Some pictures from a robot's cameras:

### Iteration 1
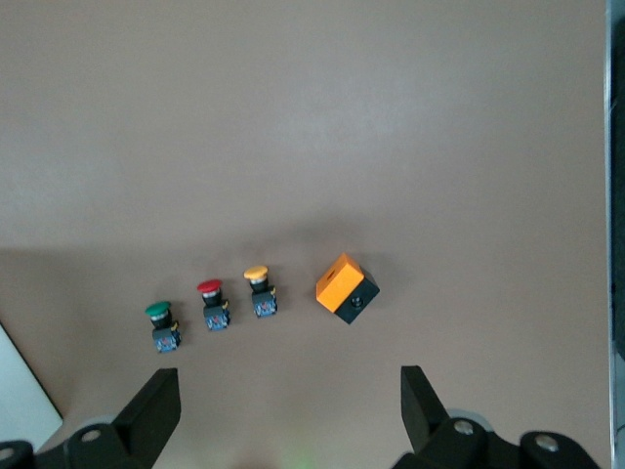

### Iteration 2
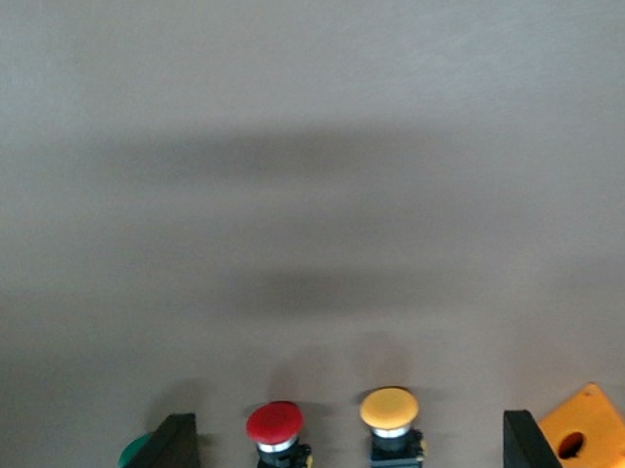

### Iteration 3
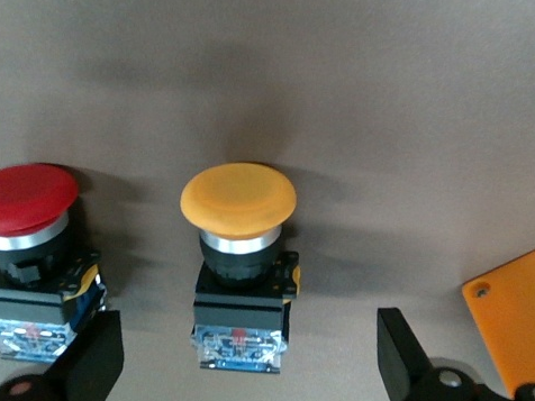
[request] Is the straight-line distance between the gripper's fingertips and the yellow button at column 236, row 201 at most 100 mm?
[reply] Yes
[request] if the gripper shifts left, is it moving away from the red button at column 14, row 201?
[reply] No
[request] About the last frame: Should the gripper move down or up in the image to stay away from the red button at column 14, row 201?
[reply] Down
